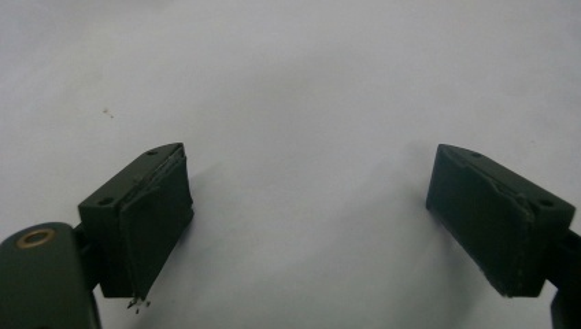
Question: Not the pixel distance, the real one: how far is the spot at pixel <491, 244> from the spot at pixel <458, 118>? Tell me briefly.
Answer: ~6.4 cm

Question: Length of the straight line joining the spot at pixel <289, 88> and the spot at pixel <355, 44>? Tell me briefly.
Answer: roughly 3.9 cm

Question: Which lies at a shorter distance from the camera: the spot at pixel <458, 118> or the spot at pixel <491, 244>? Answer in a sentence.
Answer: Pretty sure it's the spot at pixel <491, 244>.

Question: Can you tell how far the spot at pixel <241, 77> is from the camera? Tell me briefly.
Answer: Estimated at 12.6 cm.

Question: Depth to the spot at pixel <121, 132>, please. Tell me briefly.
Answer: Roughly 11.4 cm.

Question: How much distance separates the camera from the spot at pixel <355, 44>? Answer in a sentence.
Answer: I'd estimate 13.5 cm.

Question: What's the depth to the spot at pixel <289, 88>? Tell me briefly.
Answer: About 12.4 cm.

